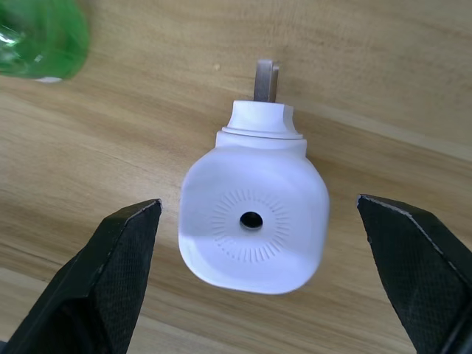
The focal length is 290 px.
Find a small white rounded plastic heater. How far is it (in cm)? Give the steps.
Pixel: (254, 202)
Edge pixels: (244, 291), (267, 102)
Size in the image = √((267 - 244)² + (291 - 102)²) = 190 px
Actual size ≈ 6.5 cm
Distance = focal length · actual size / size in the image = 290 · 6.5 / 190 = 9.9 cm
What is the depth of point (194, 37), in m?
0.125
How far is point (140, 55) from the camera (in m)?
0.130
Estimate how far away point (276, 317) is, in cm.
15.2
